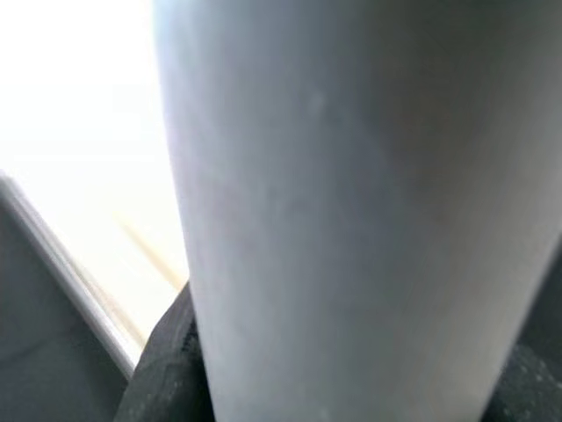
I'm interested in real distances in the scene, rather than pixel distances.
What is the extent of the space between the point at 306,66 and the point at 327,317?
3.8cm

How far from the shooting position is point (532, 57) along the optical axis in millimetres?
48

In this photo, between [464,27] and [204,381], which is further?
[204,381]

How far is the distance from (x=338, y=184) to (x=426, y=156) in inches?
0.48

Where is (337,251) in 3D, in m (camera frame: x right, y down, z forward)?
(0.008, 0.006, 0.052)

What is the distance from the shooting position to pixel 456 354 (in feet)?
0.20

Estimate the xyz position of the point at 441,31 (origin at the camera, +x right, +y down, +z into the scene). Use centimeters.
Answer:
(1.9, -2.1, 4.2)

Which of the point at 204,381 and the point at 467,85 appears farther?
the point at 204,381

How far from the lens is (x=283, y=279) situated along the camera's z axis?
2.22 inches

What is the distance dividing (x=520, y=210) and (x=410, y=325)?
2.9cm

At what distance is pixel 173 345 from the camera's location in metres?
0.07

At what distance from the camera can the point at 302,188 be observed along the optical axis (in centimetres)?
5.0

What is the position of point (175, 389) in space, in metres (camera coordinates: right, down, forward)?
(-0.018, 0.031, 0.061)

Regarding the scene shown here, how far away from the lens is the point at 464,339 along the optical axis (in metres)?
0.06

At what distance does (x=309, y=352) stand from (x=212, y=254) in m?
0.02

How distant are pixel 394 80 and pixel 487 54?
0.042 ft

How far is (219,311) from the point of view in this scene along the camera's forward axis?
0.212 feet

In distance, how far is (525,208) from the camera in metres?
0.06

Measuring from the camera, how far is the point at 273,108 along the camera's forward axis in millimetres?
48

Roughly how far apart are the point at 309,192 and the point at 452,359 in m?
0.04
